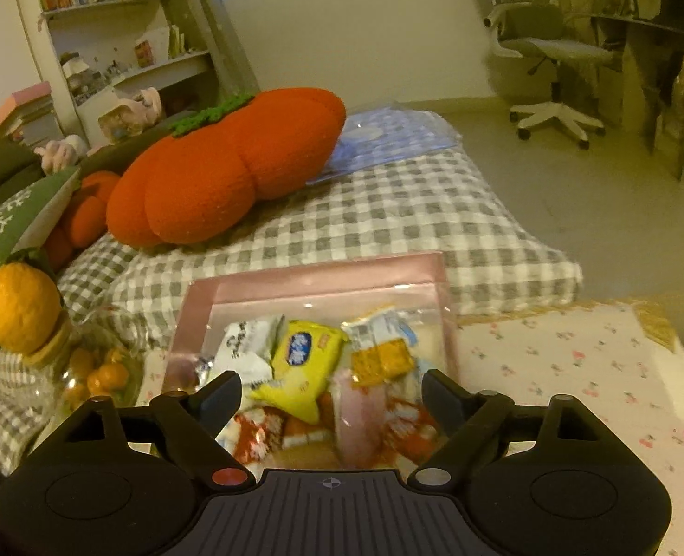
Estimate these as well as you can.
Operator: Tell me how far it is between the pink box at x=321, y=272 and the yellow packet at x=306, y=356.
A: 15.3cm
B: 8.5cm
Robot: B: 8.5cm
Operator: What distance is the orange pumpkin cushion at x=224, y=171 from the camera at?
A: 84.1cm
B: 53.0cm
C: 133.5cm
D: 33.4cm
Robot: D: 33.4cm
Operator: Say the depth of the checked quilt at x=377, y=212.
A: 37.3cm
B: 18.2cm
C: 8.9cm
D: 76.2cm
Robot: A: 37.3cm
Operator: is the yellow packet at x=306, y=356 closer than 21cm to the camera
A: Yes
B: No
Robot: B: No
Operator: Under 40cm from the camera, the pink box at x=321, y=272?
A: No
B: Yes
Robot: B: Yes
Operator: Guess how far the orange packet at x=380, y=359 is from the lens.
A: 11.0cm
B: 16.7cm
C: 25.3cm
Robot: C: 25.3cm
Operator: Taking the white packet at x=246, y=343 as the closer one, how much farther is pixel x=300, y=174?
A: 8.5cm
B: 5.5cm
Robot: A: 8.5cm
